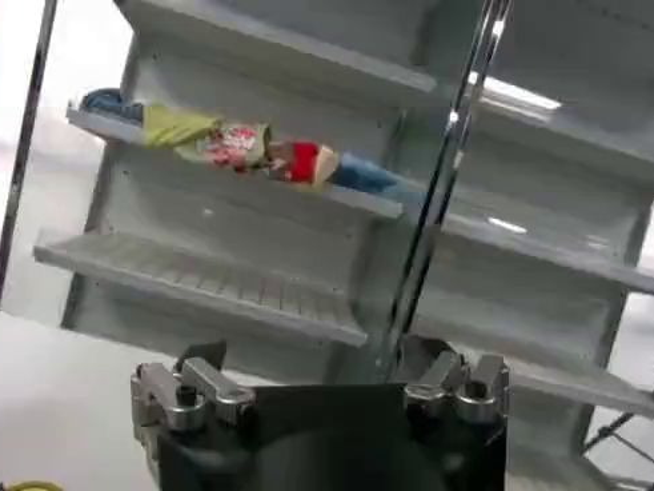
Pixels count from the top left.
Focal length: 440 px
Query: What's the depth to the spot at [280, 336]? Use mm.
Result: Roughly 1513 millimetres.
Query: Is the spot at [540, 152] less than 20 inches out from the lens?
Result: No
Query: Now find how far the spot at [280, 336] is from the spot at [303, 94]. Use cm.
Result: Close to 82.1 centimetres.
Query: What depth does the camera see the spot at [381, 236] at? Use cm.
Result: Roughly 137.6 centimetres from the viewpoint.
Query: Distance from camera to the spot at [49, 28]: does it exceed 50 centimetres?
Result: Yes
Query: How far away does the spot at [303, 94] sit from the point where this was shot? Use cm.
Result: Somewhere near 147.4 centimetres.
